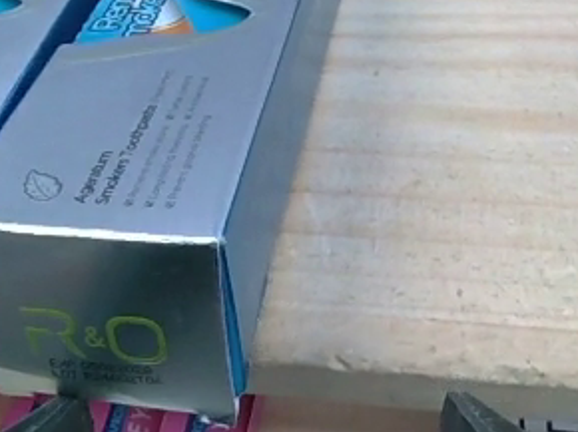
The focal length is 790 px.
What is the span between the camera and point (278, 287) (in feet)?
0.560

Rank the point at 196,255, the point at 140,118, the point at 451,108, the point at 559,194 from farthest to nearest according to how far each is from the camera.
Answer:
the point at 451,108
the point at 559,194
the point at 140,118
the point at 196,255

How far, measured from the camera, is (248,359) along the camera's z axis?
0.154 m

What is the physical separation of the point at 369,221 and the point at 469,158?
0.033 meters

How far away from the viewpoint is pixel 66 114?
5.95 inches

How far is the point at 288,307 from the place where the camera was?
16.7 centimetres

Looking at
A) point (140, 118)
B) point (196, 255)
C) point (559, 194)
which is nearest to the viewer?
point (196, 255)

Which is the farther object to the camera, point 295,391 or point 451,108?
point 451,108

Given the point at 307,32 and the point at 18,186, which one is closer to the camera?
the point at 18,186

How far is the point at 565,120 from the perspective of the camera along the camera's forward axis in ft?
0.671

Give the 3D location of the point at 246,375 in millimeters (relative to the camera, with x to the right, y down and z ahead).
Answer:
(-8, 31, 151)

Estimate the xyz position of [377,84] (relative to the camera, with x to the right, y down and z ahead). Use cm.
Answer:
(2.4, -3.5, 22.0)

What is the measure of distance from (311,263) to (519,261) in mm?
46

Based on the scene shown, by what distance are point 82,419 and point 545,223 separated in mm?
110

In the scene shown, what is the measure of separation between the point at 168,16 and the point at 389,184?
0.209ft

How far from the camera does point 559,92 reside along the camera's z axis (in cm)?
21.3

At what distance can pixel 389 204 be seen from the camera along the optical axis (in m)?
0.187

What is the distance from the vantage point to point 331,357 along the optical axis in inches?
6.19

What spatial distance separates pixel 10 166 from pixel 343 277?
0.072m

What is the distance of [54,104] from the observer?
0.154 meters

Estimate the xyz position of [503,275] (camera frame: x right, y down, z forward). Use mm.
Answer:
(47, 13, 169)

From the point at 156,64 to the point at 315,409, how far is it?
267 millimetres

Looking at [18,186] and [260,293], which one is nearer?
[18,186]
